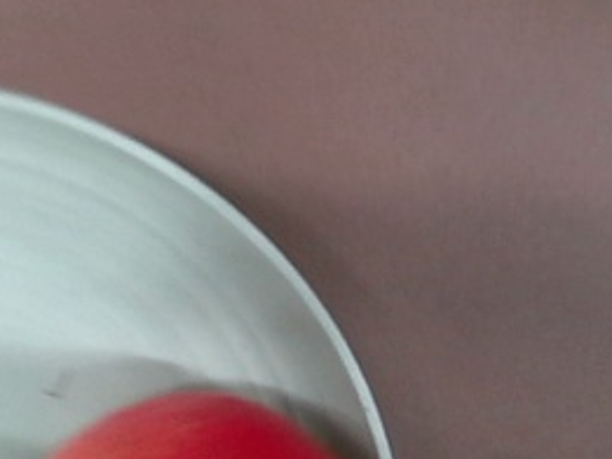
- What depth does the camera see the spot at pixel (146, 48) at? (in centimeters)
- Somewhere near 20.3 centimeters.
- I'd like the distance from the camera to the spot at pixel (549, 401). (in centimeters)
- Approximately 23.7 centimeters.
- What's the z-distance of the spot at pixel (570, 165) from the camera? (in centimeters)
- Roughly 22.8 centimeters from the viewpoint.
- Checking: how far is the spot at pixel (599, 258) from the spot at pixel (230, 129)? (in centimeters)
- ~9.4 centimeters
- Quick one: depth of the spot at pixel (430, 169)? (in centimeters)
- Around 22.1 centimeters.
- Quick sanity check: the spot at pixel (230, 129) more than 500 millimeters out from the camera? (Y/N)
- N
